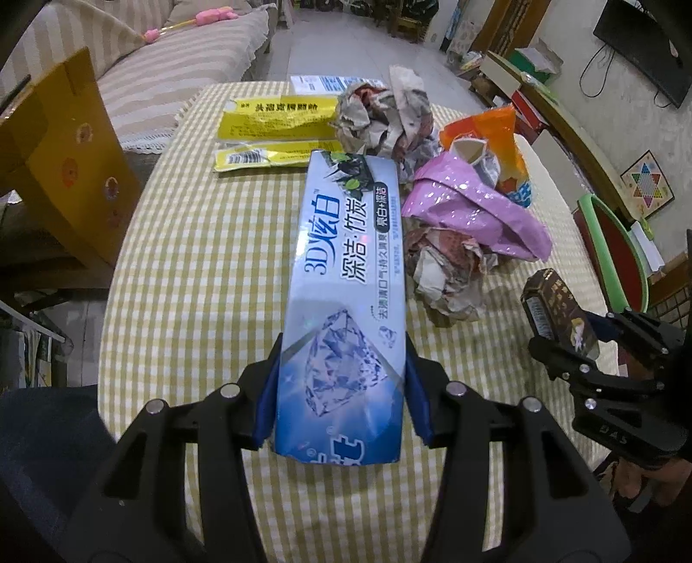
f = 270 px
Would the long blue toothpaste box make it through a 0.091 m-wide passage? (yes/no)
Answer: Yes.
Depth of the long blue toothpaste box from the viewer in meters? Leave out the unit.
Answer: 0.11
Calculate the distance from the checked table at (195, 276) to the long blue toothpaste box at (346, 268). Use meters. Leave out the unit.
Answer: 0.11
